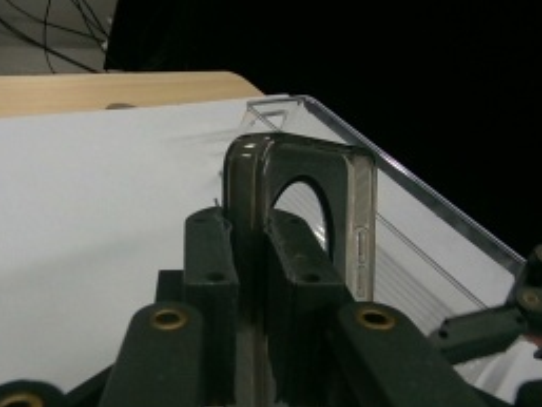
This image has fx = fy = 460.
depth to the spot at (x=397, y=330)	70 mm
the spot at (x=184, y=53) to the spot at (x=302, y=306) straight line	1481 mm
the spot at (x=15, y=13)-the spot at (x=302, y=306) closer to camera	the spot at (x=302, y=306)
lens-to-spot at (x=34, y=83) distance	438 mm
the spot at (x=178, y=197)/the spot at (x=184, y=53) farther from lens	the spot at (x=184, y=53)
estimated depth of the spot at (x=167, y=216)	350 mm
straight-line distance the spot at (x=15, y=13) to the spot at (x=397, y=330)	2240 mm
